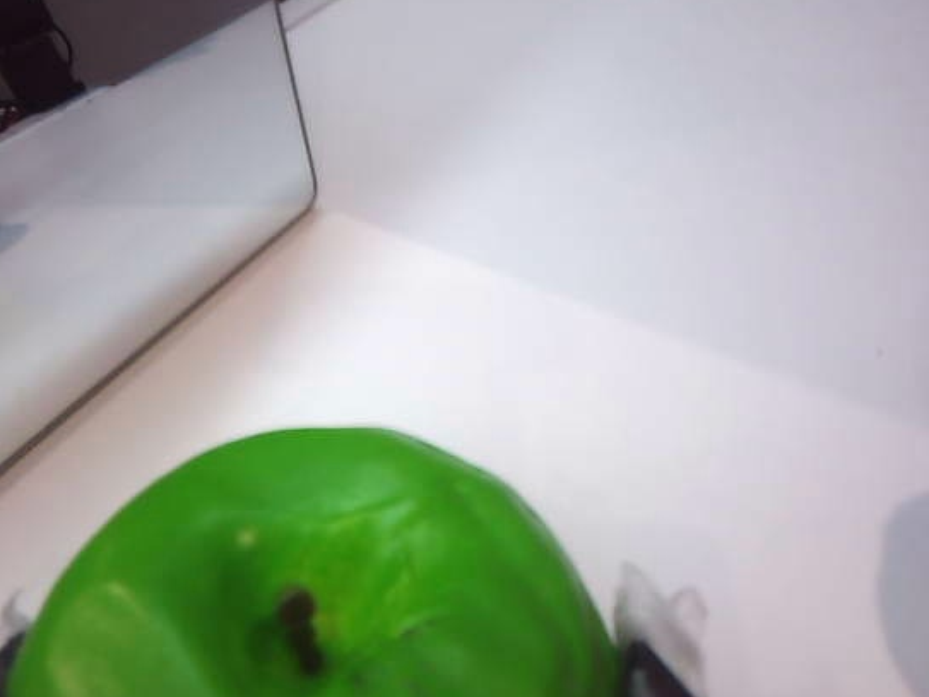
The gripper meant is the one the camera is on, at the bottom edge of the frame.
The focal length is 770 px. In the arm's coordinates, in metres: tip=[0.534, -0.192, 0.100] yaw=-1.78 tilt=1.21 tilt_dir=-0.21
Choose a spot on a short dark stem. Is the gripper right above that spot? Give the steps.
Short dark stem: pixel (300, 607)
Going straight down, the gripper lands at: (320, 672)
Offset right in the image ≈ -0.002 m
Offset up in the image ≈ 0.005 m
Image right, in the arm's axes = (cos(yaw), sin(yaw)) = (cos(-1.78), sin(-1.78)) = (-0.208, -0.978)
Image up, in the arm's axes = (-sin(yaw), cos(yaw)) = (0.978, -0.208)
Move = offset right · image right + offset up · image up = -0.002 · (-0.208, -0.978) + 0.005 · (0.978, -0.208) = (0.005, 0.001) m
New position = tip + move = (0.534, -0.192) + (0.005, 0.001) = (0.539, -0.191) m
Length of the move = √(0.005² + 0.001²) = 0.005 m
Lined up (within 0.02 m)? 0.005 < 0.02, so yes
